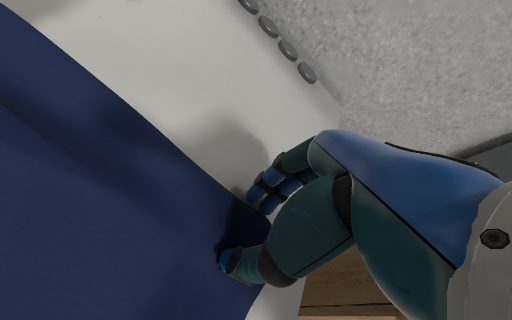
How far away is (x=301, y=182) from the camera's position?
0.184 m

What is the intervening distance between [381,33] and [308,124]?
0.973 ft

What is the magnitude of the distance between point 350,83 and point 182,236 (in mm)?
559

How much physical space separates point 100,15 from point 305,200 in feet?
0.858

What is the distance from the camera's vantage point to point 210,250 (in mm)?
154

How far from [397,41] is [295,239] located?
1.863ft

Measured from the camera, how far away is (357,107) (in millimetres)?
581

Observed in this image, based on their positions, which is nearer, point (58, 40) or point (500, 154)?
point (58, 40)

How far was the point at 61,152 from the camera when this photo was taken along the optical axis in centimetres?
13.1

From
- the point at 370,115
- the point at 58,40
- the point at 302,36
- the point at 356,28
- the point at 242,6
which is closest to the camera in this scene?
the point at 58,40

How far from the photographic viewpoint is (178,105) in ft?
0.716

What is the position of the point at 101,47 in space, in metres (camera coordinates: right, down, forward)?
(-0.138, -0.100, 0.194)

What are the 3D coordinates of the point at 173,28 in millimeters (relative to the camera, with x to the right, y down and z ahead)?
(-103, -165, 273)

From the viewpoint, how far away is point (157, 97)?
0.207 m

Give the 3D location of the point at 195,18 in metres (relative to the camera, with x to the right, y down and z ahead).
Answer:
(-0.088, -0.206, 0.317)

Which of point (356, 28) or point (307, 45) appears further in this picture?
point (307, 45)

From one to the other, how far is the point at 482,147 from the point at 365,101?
290 millimetres

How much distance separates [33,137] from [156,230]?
0.294 ft

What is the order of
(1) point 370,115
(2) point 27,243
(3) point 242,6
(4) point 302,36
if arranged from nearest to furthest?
(2) point 27,243
(3) point 242,6
(4) point 302,36
(1) point 370,115

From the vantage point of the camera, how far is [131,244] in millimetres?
137

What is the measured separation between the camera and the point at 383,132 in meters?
0.591

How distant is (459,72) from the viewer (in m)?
0.465

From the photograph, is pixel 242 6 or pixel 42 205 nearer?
pixel 42 205
